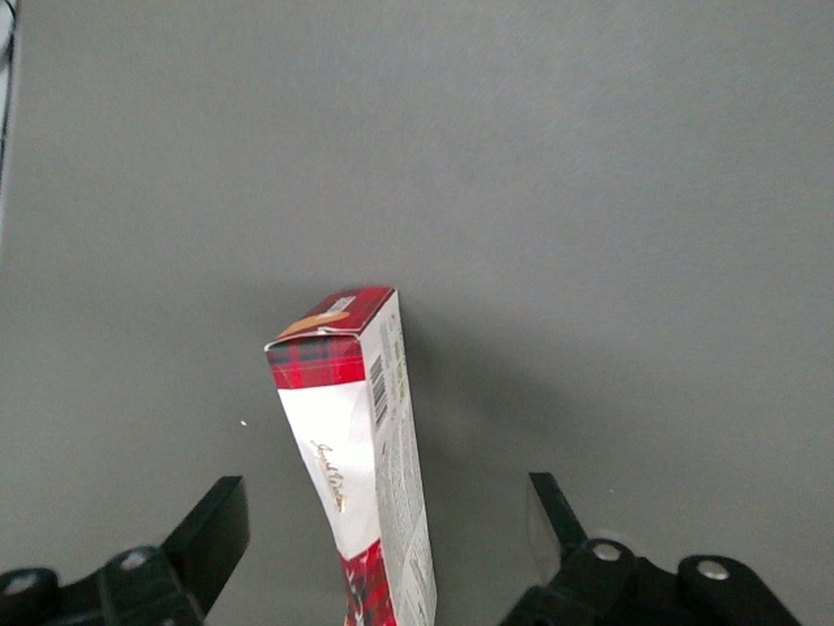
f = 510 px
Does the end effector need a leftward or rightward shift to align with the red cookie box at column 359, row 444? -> left
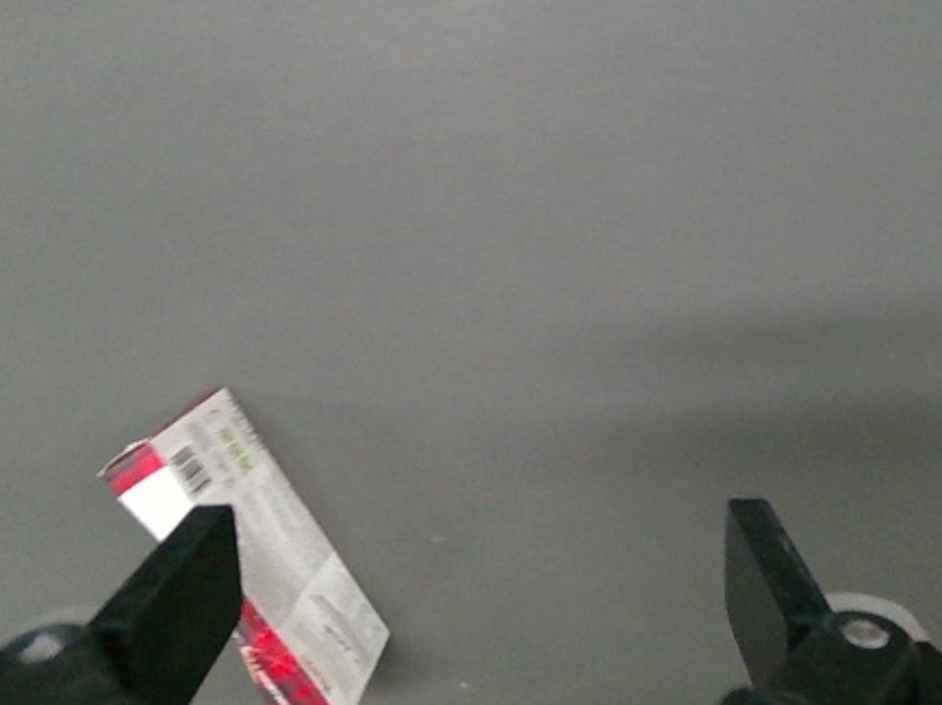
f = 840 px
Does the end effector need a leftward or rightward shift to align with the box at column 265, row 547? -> left
